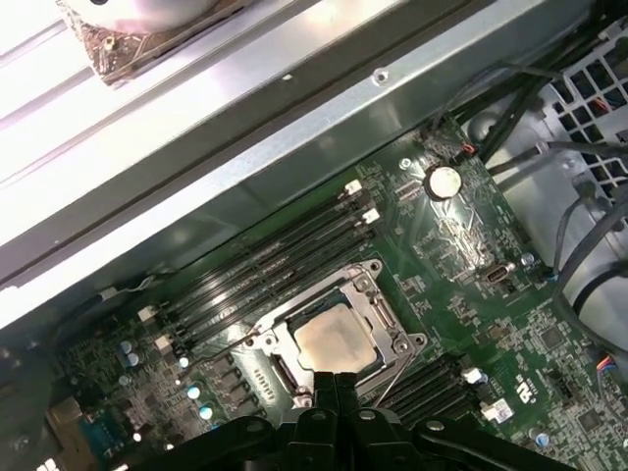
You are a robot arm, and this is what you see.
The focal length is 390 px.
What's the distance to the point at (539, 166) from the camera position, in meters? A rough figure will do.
0.27

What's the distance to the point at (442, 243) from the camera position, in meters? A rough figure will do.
0.25

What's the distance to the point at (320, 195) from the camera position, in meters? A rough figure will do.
0.25

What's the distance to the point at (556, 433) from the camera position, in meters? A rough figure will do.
0.25

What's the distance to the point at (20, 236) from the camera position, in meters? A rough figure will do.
0.10

